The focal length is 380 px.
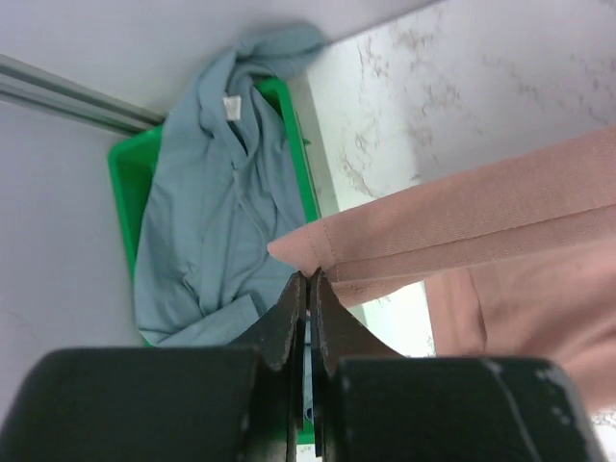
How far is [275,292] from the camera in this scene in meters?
0.45

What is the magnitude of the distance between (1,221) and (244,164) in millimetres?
228

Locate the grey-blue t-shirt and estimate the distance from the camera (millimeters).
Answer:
(212, 202), 467 millimeters

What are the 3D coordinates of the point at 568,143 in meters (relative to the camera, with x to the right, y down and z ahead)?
(0.083, -0.029, 0.122)

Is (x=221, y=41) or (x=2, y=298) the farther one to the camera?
(x=221, y=41)

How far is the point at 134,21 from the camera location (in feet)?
1.08

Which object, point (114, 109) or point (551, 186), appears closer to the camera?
point (551, 186)

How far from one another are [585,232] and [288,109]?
0.30 meters

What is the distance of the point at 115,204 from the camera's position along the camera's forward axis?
1.515ft

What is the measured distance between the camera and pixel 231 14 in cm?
34.7

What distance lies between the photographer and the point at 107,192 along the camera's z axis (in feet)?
1.49

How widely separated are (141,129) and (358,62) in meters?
0.29

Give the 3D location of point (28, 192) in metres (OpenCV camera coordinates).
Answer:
(-0.280, -0.040, 0.366)

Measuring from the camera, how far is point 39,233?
36.9cm

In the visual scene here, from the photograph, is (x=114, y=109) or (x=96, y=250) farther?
(x=114, y=109)

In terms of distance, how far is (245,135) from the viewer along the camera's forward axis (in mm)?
405

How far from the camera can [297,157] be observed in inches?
14.86

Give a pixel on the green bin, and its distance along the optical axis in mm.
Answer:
(125,173), 467 mm

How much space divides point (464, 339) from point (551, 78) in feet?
0.88
